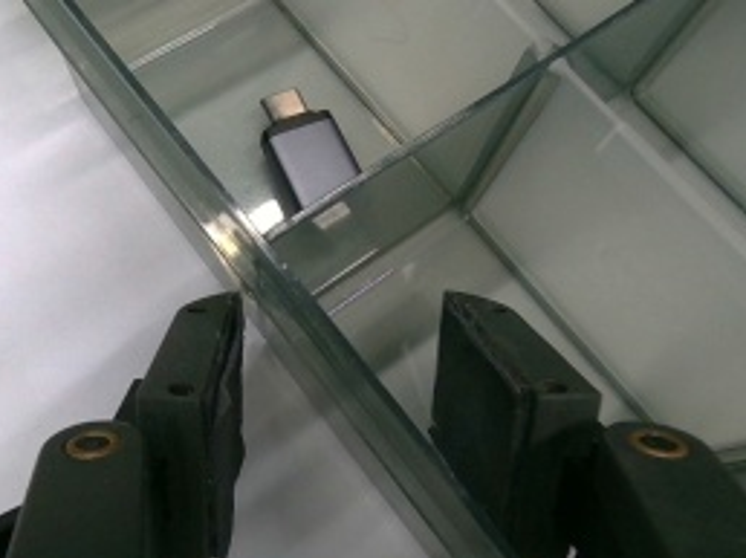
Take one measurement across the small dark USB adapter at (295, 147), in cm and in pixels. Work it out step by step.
True span ≈ 1.4 cm
Edge pixels: (270, 160), (337, 127)
Apparent span = √((337 - 270)² + (160 - 127)²) = 75 px
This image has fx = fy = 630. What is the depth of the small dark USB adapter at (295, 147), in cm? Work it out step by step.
Depth = focal length × true span / apparent span = 630 × 1.4 / 75 = 11.8 cm
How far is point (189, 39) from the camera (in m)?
0.130
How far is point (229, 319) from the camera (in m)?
0.082
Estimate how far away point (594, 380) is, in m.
0.112
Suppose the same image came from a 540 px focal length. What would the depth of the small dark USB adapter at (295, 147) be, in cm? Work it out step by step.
Depth = focal length × true span / apparent span = 540 × 1.4 / 75 = 10.1 cm
